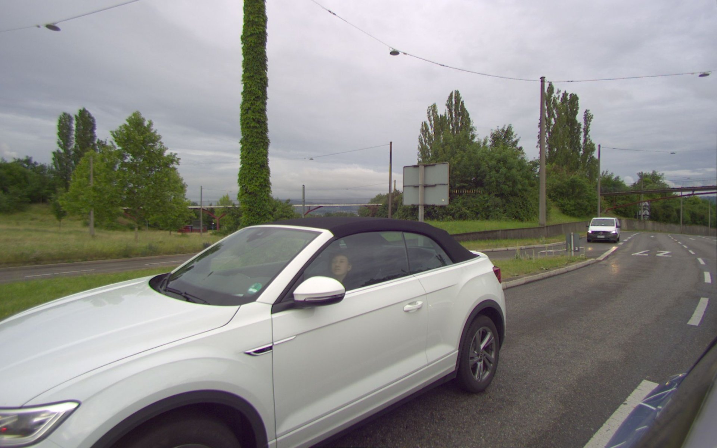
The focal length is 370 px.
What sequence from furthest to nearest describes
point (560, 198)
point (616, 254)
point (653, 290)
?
point (560, 198)
point (616, 254)
point (653, 290)

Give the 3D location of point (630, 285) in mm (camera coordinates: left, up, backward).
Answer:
(-6548, -1497, -8774)

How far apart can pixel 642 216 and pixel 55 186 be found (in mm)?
123837

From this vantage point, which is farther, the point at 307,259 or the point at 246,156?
the point at 246,156

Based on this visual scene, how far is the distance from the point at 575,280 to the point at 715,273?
509cm

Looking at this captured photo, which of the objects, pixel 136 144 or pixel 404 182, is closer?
pixel 404 182

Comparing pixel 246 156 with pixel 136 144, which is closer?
pixel 246 156

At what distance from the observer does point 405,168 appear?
14720 mm

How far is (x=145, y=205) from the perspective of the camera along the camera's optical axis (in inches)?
1130

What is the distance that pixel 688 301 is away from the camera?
7051 millimetres

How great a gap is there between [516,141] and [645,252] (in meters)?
20.6

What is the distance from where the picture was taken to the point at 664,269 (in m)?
12.2

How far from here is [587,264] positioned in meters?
13.0

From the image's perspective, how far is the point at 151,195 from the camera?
30325 millimetres

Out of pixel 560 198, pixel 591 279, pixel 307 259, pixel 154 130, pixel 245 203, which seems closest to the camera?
pixel 307 259

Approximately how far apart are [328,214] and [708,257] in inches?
801

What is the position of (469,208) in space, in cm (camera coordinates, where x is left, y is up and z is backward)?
(-1025, 98, -3286)

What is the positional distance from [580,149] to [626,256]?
233 feet

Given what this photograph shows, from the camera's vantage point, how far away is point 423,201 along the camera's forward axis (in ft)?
45.8

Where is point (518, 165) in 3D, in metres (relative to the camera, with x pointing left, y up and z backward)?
(-14.38, 4.59, -32.41)

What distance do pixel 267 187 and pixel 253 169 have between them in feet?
2.72

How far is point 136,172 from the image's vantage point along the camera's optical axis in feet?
98.2

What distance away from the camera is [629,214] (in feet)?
241
